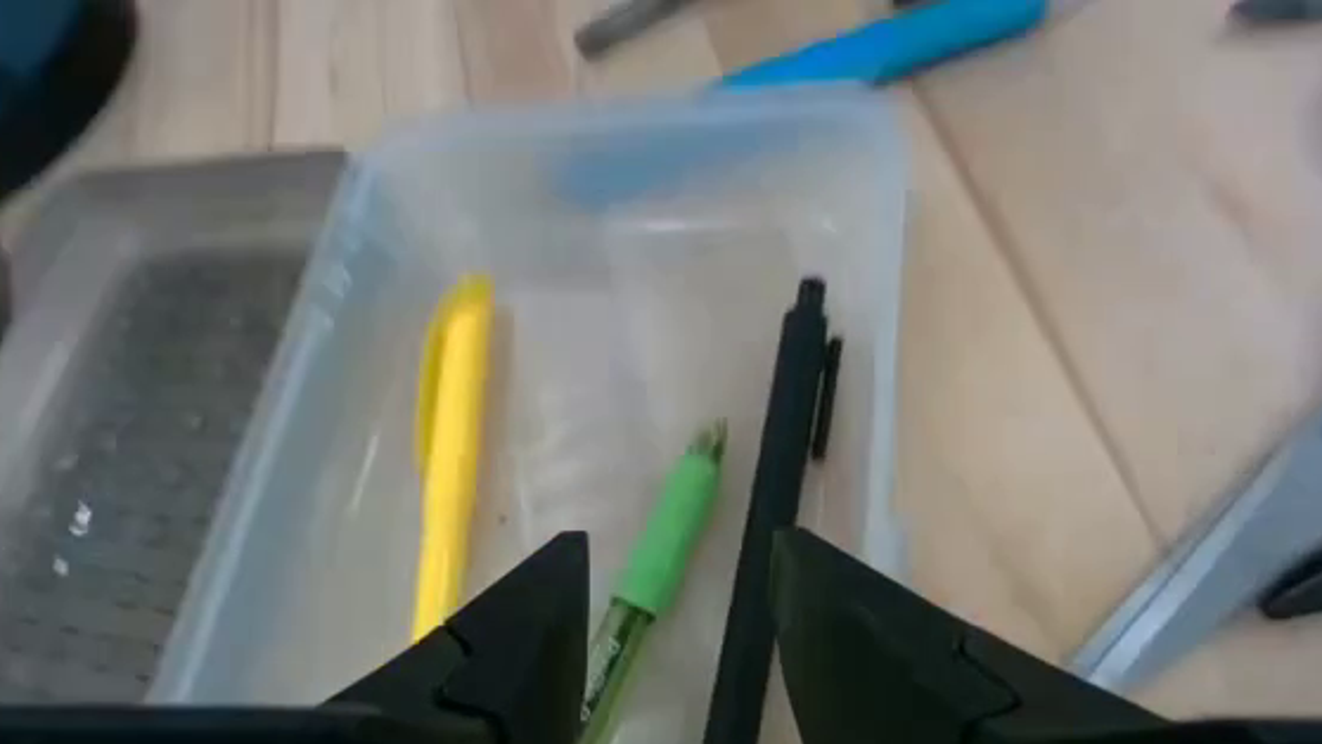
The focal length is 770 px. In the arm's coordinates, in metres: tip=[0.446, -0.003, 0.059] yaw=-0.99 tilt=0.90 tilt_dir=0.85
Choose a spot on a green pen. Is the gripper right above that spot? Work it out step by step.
Green pen: pixel (669, 539)
Where the gripper would land: (745, 645)
Offset right in the picture ≈ -0.013 m
Offset up in the picture ≈ 0.022 m
Picture right, in the arm's axes = (cos(yaw), sin(yaw)) = (cos(-0.99), sin(-0.99)) = (0.549, -0.836)
Picture up, in the arm's axes = (-sin(yaw), cos(yaw)) = (0.836, 0.549)
Move = offset right × picture right + offset up × picture up = -0.013 × (0.549, -0.836) + 0.022 × (0.836, 0.549) = (0.011, 0.023) m
Target = tip + move = (0.446, -0.003) + (0.011, 0.023) = (0.457, 0.020) m
Distance to move = √(0.011² + 0.023²) = 0.025 m
Lined up (within 0.02 m)? 0.025 ≥ 0.02, so no
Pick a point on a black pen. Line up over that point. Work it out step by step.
Black pen: pixel (775, 508)
Where the gripper would land: (745, 645)
Offset right in the picture ≈ 0.010 m
Offset up in the picture ≈ 0.027 m
Picture right, in the arm's axes = (cos(yaw), sin(yaw)) = (cos(-0.99), sin(-0.99)) = (0.549, -0.836)
Picture up, in the arm's axes = (-sin(yaw), cos(yaw)) = (0.836, 0.549)
Move = offset right × picture right + offset up × picture up = 0.010 × (0.549, -0.836) + 0.027 × (0.836, 0.549) = (0.028, 0.006) m
Target = tip + move = (0.446, -0.003) + (0.028, 0.006) = (0.474, 0.003) m
Distance to move = √(0.028² + 0.006²) = 0.029 m
Lined up already (within 0.02 m)? 0.029 ≥ 0.02, so no
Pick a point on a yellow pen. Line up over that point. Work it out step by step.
Yellow pen: pixel (456, 451)
Where the gripper would land: (745, 645)
Offset right in the picture ≈ -0.062 m
Offset up in the picture ≈ 0.048 m
Picture right, in the arm's axes = (cos(yaw), sin(yaw)) = (cos(-0.99), sin(-0.99)) = (0.549, -0.836)
Picture up, in the arm's axes = (-sin(yaw), cos(yaw)) = (0.836, 0.549)
Move = offset right × picture right + offset up × picture up = -0.062 × (0.549, -0.836) + 0.048 × (0.836, 0.549) = (0.006, 0.078) m
Target = tip + move = (0.446, -0.003) + (0.006, 0.078) = (0.452, 0.075) m
Distance to move = √(0.006² + 0.078²) = 0.078 m
Lined up already (within 0.02 m)? 0.078 ≥ 0.02, so no
